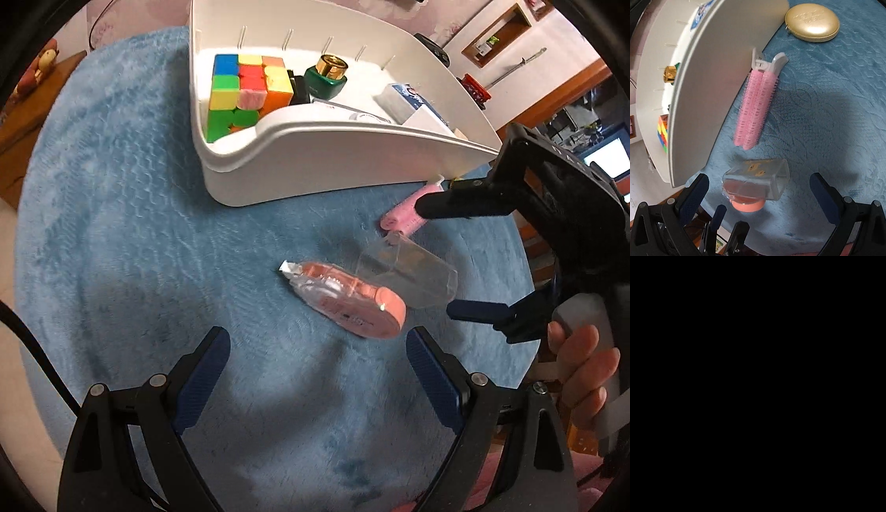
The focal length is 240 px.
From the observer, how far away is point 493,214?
0.328ft

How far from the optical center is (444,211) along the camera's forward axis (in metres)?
0.118

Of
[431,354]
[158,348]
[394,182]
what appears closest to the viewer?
[431,354]

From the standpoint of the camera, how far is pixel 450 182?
0.266m

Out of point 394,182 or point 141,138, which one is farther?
point 394,182

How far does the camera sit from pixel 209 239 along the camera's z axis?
5.79 inches

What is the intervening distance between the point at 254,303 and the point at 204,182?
9.4cm

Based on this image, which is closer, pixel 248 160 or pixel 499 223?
pixel 248 160

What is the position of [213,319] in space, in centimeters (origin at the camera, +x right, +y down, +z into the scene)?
(-6.3, 3.5, 13.6)

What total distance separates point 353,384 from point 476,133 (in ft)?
1.049

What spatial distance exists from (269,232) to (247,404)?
11.6 cm

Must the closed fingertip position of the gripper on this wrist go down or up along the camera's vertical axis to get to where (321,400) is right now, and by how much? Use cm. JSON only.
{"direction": "down", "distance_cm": 5.9}

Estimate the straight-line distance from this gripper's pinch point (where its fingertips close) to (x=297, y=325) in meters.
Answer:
0.028

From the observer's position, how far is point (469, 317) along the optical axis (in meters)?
0.170

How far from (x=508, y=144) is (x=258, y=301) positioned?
0.163 metres

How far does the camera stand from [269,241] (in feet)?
0.533

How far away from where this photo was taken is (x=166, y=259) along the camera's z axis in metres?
0.133

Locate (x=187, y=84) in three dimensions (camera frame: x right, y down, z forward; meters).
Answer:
(-0.129, -0.178, 0.167)

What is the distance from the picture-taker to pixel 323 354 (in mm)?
157

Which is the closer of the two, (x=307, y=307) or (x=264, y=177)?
(x=264, y=177)

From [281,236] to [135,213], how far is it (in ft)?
0.351

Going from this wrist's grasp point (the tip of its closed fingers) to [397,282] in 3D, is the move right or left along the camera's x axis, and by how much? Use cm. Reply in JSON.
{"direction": "right", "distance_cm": 5.9}

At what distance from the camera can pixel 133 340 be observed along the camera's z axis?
0.112 m

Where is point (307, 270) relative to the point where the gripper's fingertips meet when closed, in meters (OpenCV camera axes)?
(-0.005, -0.030, 0.018)

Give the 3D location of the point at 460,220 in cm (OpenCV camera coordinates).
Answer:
(17.9, -5.2, 25.8)

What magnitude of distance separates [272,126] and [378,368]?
6.77 inches

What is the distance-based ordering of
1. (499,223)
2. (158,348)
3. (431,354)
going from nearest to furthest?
(431,354)
(158,348)
(499,223)
